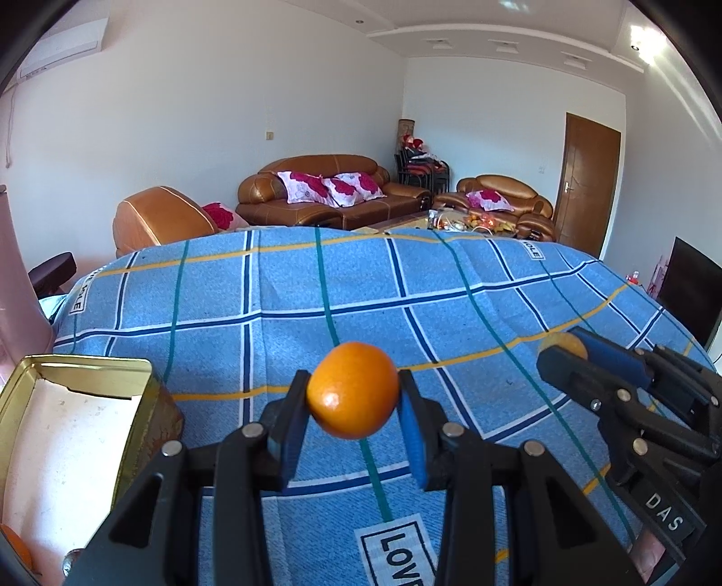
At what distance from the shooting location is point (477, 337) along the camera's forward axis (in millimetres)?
248

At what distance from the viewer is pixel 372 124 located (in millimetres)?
3240

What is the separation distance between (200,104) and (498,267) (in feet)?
8.513

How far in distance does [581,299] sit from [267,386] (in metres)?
0.401

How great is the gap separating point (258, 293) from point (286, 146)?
285.2 centimetres

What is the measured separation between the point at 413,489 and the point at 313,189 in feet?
7.733

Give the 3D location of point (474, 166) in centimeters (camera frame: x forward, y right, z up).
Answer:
(335.3, 178.0, 207.1)

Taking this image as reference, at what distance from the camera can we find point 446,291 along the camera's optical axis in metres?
0.282

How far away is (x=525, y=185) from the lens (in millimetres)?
2843

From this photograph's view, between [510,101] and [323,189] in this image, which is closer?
[323,189]

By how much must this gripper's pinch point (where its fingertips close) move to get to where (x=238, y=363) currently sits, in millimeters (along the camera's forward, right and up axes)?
(81, -95, -11)

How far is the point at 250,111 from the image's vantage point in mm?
1987

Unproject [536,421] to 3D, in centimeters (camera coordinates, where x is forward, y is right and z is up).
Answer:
(16.5, 14.2, -8.7)

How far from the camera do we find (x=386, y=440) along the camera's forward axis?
16.3cm

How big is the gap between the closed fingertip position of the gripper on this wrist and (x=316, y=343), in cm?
10.6

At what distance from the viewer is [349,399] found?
93mm

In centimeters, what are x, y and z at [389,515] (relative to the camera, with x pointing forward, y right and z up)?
(11.9, 2.0, -11.4)

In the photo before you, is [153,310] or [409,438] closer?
[409,438]

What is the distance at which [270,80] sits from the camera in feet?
6.376

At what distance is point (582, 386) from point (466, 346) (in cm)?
15.8

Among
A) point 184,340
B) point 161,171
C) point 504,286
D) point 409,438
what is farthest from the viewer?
point 161,171

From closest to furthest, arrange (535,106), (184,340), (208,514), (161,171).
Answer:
(208,514), (184,340), (161,171), (535,106)

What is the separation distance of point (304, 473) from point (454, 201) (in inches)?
130.50

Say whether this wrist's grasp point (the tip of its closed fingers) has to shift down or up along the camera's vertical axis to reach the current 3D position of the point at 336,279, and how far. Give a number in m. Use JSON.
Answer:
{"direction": "up", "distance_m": 0.063}

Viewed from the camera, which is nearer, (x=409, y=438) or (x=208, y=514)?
(x=409, y=438)

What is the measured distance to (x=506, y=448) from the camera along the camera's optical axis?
6.8cm

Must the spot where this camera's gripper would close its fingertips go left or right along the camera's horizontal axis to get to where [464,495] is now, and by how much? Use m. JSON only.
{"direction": "right", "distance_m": 0.027}
